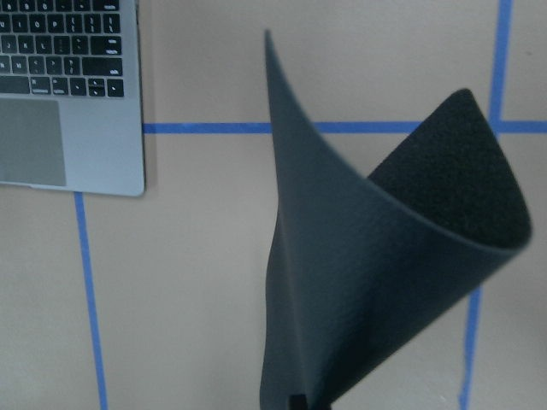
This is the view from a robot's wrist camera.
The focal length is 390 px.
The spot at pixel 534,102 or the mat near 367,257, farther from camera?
spot at pixel 534,102

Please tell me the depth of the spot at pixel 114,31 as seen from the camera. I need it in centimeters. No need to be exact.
36

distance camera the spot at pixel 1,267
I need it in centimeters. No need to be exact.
45

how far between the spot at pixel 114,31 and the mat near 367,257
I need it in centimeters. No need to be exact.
35

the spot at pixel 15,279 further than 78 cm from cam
no

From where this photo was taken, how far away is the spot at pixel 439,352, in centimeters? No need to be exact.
38

